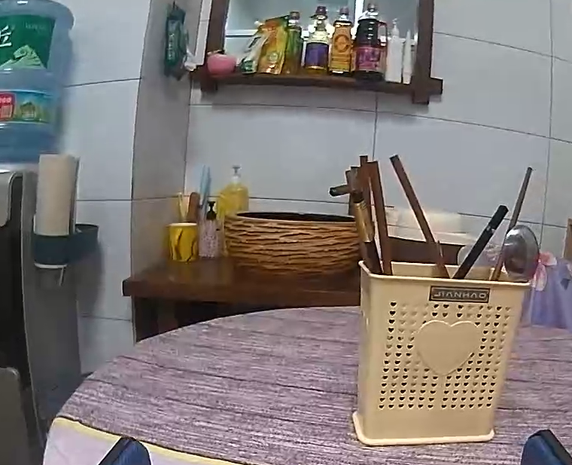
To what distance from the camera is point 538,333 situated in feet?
2.23

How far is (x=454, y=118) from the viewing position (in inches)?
54.68

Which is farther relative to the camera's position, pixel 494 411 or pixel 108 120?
pixel 108 120

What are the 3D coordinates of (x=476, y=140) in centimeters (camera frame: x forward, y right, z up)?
(138.9, 60.4, 31.3)

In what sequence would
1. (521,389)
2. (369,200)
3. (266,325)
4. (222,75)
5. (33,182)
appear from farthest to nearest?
(222,75) → (33,182) → (266,325) → (521,389) → (369,200)

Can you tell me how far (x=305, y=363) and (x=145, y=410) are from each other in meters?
0.22

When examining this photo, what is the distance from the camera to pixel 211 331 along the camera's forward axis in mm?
673

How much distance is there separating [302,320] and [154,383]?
320mm

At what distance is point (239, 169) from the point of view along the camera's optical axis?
1.46 metres

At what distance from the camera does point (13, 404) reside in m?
0.85

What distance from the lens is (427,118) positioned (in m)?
1.40

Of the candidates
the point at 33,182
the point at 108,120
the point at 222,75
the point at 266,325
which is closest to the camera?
the point at 266,325

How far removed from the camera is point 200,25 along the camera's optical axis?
4.670ft

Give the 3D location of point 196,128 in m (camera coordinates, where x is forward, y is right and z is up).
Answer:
(1.462, -0.291, 0.341)

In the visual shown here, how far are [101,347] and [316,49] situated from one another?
1.03 m

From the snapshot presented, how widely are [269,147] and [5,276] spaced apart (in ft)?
2.88

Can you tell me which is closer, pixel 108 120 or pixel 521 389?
pixel 521 389

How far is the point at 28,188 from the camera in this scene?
0.86 m

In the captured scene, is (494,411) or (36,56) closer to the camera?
(494,411)

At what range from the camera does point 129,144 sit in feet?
3.52

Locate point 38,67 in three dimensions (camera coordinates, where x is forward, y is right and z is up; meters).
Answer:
(0.895, -0.563, 0.390)

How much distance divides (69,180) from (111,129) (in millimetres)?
228

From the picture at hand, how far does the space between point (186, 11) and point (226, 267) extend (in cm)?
80.1
